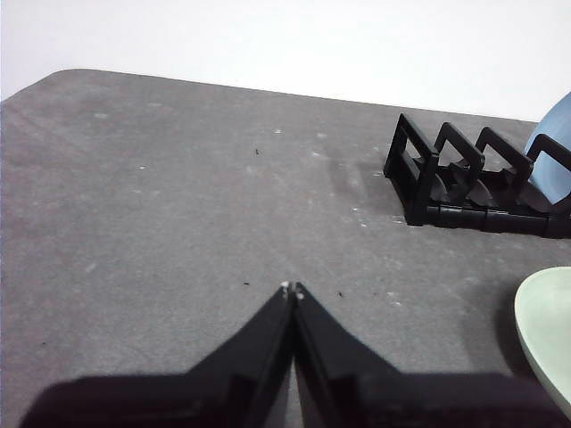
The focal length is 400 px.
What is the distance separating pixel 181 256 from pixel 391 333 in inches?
6.71

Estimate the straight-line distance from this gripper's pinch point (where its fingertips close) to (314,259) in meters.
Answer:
0.21

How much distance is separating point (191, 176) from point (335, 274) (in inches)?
7.85

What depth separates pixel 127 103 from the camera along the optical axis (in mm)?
598

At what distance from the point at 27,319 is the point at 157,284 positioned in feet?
0.26

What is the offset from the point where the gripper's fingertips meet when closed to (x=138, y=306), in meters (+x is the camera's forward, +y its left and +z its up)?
(0.143, 0.104, -0.035)

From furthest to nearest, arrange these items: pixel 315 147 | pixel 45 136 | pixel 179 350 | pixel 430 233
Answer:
pixel 315 147 → pixel 45 136 → pixel 430 233 → pixel 179 350

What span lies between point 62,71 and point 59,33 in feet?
0.22

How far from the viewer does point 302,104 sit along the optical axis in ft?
2.31

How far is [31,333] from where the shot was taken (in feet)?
0.81

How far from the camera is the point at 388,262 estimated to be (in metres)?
0.35

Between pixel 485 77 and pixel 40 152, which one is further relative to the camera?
pixel 485 77

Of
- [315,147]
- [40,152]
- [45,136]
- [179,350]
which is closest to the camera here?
[179,350]

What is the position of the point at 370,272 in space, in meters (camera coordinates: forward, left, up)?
(0.340, -0.066, -0.049)

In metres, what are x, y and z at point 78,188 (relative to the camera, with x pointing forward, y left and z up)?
(0.387, 0.203, 0.025)

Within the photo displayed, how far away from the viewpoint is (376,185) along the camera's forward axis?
47.8 centimetres

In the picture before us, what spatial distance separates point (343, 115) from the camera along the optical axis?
2.253 feet

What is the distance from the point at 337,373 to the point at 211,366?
2.5 centimetres

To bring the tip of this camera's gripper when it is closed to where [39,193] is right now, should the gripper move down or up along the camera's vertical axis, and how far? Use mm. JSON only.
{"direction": "up", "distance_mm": 46}

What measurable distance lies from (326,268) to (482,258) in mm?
156

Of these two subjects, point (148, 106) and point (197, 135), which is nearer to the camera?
point (197, 135)

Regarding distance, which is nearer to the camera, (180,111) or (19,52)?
(180,111)

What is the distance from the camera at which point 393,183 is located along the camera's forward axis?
48.5 cm

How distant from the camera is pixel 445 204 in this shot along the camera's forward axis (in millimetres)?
414

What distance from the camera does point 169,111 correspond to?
59.2cm

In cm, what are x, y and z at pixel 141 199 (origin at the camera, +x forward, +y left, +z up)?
(38.6, 14.3, 1.5)

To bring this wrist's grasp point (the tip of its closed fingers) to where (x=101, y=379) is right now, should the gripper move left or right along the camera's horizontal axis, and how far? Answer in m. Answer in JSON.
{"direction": "left", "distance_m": 0.026}
